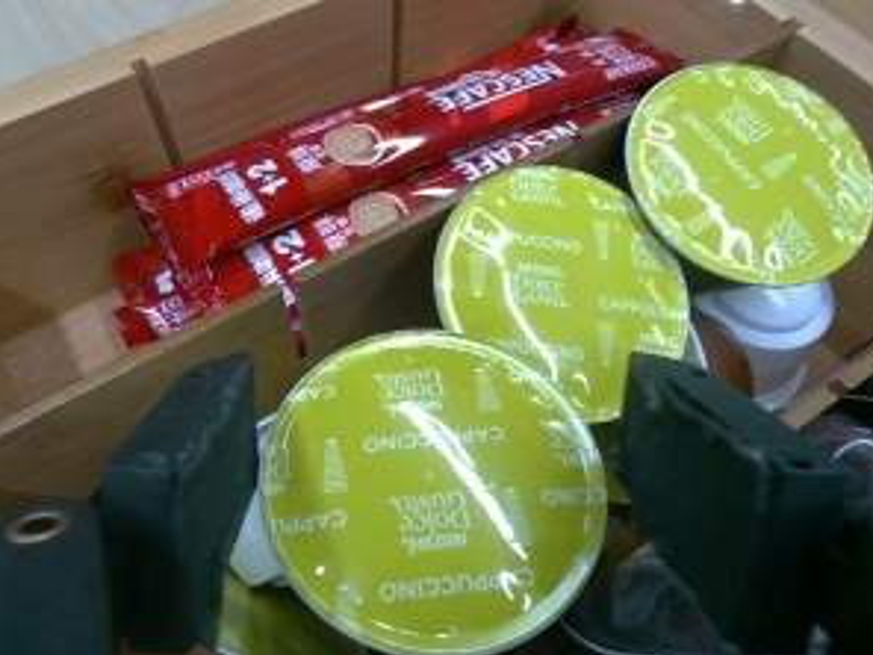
<question>Is the lid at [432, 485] under 90 mm wide? Return a boolean.</question>
<answer>True</answer>
<question>What 3D move in camera directions (left/right, up/down, forward/back) takes the green Dolce Gusto capsule at [558, 278] to the position of the lid at [432, 485]? Give it in mm.</question>
<answer>left: 27; down: 32; back: 39</answer>
